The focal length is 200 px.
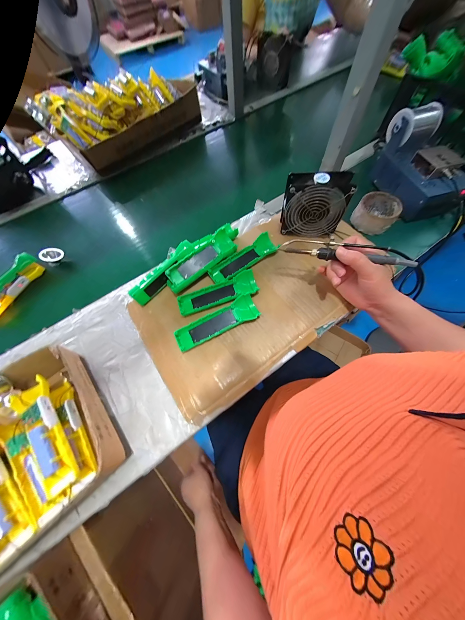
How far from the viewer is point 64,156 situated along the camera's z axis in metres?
0.684

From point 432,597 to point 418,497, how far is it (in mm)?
43

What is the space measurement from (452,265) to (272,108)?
1402 mm

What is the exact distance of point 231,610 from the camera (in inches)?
10.06

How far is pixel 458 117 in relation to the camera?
0.462 meters

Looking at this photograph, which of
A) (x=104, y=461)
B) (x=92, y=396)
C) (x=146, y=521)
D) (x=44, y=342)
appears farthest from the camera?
(x=146, y=521)

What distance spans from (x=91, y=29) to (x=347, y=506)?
2.352m

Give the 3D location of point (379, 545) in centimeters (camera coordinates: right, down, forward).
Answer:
(8.8, 14.0, 12.0)

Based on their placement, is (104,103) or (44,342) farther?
(104,103)

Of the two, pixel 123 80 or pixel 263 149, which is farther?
pixel 263 149

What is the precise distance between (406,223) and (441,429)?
48.8 centimetres

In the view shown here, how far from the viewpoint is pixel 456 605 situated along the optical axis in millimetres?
94

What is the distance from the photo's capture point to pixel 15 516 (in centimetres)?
25.8

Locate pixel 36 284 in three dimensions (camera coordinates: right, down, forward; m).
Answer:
(-0.470, -0.062, 0.481)

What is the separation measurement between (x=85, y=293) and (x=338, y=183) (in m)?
0.634

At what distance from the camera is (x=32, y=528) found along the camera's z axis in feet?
0.851

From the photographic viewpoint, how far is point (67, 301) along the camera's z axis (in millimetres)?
516

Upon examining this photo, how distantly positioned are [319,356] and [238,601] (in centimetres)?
46.0

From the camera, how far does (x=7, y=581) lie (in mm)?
264

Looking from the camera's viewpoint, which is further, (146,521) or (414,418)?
(146,521)

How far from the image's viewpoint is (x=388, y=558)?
11.4cm

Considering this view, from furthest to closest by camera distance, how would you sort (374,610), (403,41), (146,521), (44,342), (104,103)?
(403,41)
(104,103)
(146,521)
(44,342)
(374,610)

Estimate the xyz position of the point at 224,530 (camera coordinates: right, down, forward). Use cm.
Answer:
(-1.4, 37.7, 34.3)
